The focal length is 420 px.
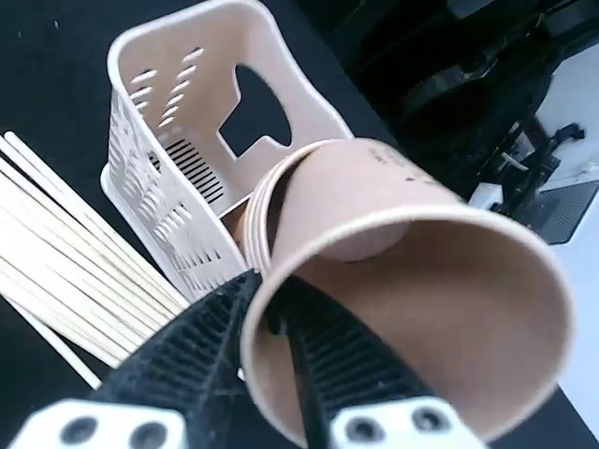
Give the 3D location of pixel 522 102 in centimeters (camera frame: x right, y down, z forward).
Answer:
(38.2, -19.5, 71.7)

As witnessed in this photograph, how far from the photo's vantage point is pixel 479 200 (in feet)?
2.900

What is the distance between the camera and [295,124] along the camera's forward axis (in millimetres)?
198

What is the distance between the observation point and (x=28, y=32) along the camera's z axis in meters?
0.275

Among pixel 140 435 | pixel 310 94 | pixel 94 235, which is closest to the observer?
pixel 140 435

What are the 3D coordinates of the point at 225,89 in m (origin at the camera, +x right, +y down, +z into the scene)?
(-0.035, -0.065, 0.215)

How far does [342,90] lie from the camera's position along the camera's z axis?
364 mm

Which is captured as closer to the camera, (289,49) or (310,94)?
(310,94)

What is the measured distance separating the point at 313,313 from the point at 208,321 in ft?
0.086

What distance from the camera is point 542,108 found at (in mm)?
1000

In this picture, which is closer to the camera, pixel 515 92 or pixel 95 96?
pixel 95 96

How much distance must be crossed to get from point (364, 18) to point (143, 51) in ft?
1.500

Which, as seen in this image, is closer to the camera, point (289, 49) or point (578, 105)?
point (289, 49)

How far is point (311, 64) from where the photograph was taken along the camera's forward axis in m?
0.354

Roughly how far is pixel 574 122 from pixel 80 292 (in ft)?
3.414

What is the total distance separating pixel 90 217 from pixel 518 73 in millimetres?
713

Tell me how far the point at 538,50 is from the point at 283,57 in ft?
2.358

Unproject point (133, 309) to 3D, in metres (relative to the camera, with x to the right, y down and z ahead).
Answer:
(-0.106, 0.059, 0.280)

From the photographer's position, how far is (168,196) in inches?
7.06

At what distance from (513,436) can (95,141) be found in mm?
440

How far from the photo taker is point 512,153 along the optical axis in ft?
3.122

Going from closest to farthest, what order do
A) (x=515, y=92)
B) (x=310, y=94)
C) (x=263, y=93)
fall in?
(x=310, y=94) < (x=263, y=93) < (x=515, y=92)

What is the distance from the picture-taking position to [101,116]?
0.941ft
